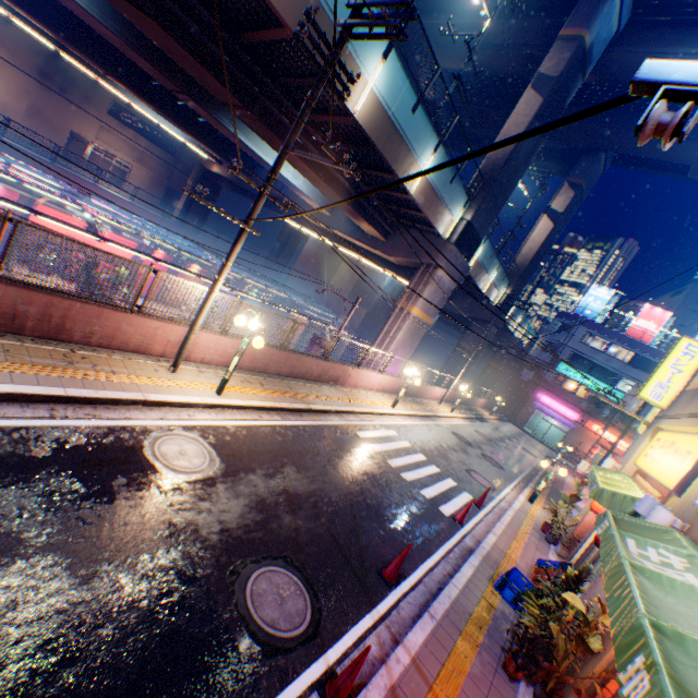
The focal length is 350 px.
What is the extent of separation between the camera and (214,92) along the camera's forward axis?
13258 mm

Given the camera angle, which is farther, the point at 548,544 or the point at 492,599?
the point at 548,544

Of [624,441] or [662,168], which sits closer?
[662,168]

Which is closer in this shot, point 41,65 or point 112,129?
point 41,65

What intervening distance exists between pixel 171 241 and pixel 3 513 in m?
25.7

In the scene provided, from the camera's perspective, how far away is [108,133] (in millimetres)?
39812

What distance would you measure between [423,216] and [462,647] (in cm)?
1763

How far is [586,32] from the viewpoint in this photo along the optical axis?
60.5ft

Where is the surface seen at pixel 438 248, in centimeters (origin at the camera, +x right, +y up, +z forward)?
(523, 586, 2028)

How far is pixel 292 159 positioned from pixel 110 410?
13.9m

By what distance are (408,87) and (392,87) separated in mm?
916

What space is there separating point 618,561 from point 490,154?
72.1ft

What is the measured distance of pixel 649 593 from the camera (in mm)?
3164

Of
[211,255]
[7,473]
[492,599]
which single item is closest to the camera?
[7,473]

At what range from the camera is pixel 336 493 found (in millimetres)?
8406

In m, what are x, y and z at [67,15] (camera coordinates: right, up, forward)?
(-15.84, 18.72, 19.61)

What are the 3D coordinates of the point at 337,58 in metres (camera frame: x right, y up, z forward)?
(-0.25, 6.44, 7.73)

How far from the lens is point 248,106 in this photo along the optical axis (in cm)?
1297

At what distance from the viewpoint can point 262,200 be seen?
8219 millimetres

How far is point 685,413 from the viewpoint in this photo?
899cm

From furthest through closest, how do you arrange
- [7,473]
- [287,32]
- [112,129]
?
[112,129], [287,32], [7,473]

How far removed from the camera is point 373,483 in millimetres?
9875

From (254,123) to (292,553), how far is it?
50.4 feet
